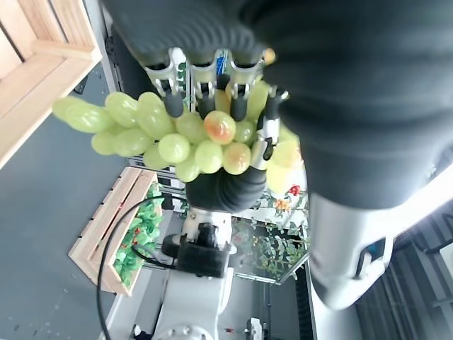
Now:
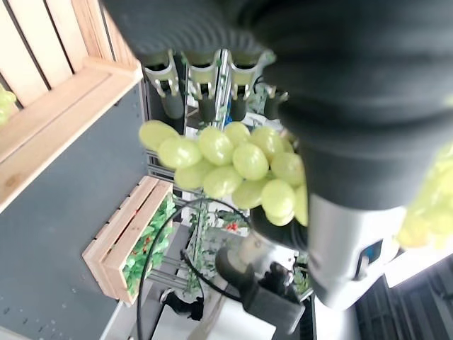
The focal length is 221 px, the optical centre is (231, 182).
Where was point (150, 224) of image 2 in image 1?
[137, 216]
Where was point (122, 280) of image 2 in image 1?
[115, 273]
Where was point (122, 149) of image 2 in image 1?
hidden
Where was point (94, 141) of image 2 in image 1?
[61, 135]
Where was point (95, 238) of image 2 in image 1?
[81, 236]
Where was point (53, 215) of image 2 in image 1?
[28, 218]
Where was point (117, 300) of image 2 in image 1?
[115, 293]
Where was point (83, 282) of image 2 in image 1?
[74, 281]
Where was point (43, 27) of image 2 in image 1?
out of view
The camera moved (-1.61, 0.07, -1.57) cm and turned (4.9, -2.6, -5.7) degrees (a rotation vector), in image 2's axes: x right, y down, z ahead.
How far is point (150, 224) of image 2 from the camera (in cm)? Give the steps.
Match in image 1: (137, 216)
Lens distortion: small
With the camera's turn undone = (137, 216) rotated by (-4.9, 2.6, 5.7) degrees = (143, 226)
Shift in x = 143 − 150 = -7 px, too small to triangulate
Depth ≈ 80.5 cm
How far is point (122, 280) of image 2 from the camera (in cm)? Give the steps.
Match in image 1: (115, 273)
Lens distortion: small
With the camera's turn undone = (115, 273) rotated by (-4.9, 2.6, 5.7) degrees = (114, 282)
Shift in x = 114 − 122 = -8 px, too small to triangulate
Depth ≈ 62.7 cm
